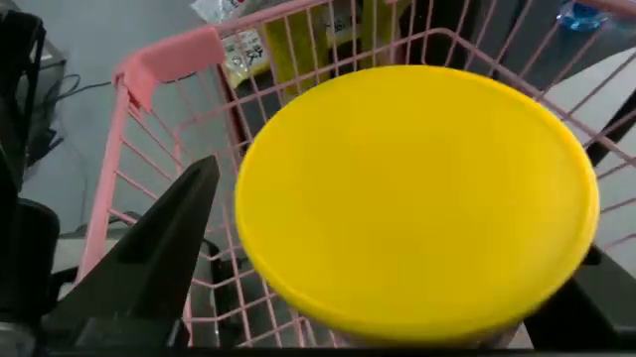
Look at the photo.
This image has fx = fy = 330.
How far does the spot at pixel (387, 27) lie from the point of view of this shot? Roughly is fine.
14in
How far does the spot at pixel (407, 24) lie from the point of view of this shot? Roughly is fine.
14in
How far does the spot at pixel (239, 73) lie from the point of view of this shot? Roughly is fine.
20in
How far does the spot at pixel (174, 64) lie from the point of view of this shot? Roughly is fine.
10in
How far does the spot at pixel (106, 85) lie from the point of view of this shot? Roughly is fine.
58in
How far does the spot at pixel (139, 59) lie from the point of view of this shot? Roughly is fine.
9in
